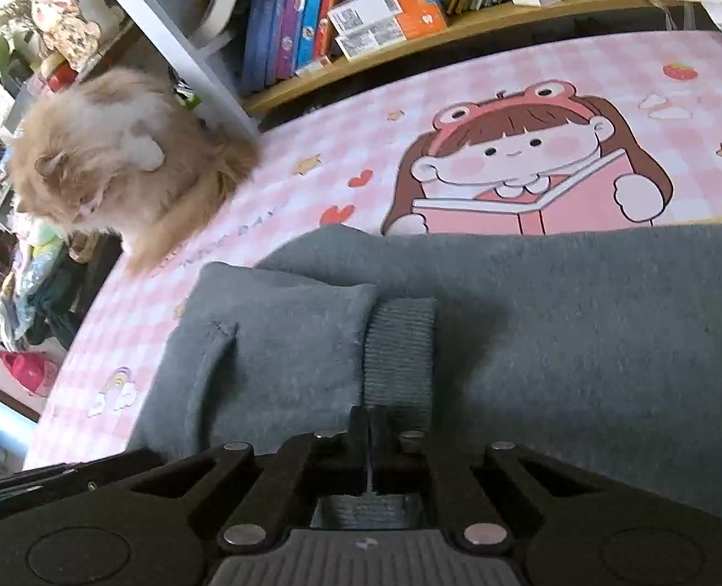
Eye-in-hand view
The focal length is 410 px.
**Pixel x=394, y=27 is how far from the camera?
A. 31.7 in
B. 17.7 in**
B. 17.7 in

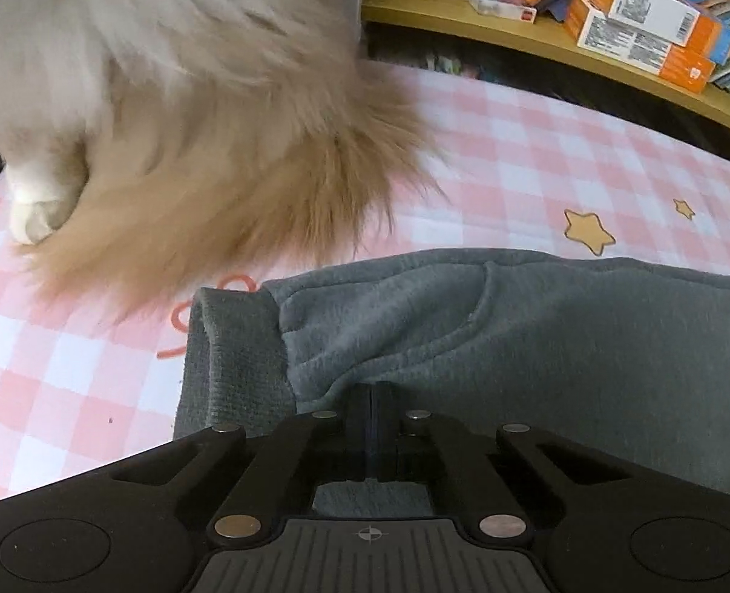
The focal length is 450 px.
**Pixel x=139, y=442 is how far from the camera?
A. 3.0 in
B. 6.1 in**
B. 6.1 in

